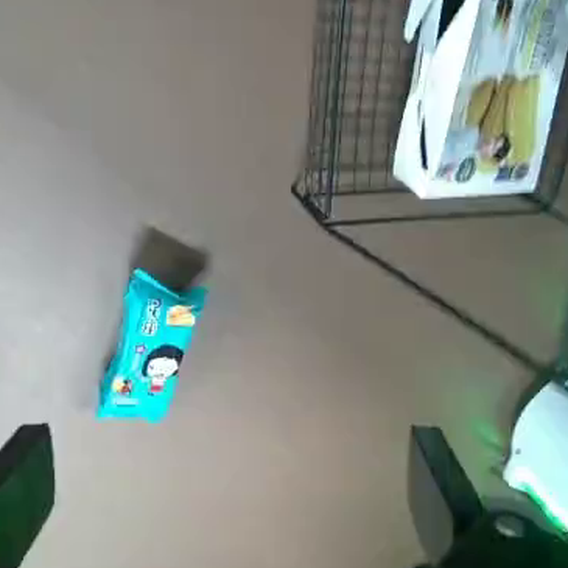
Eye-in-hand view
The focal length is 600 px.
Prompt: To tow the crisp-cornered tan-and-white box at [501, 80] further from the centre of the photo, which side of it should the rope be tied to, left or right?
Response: Right.

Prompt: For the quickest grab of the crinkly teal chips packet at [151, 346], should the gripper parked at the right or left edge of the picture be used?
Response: Left.

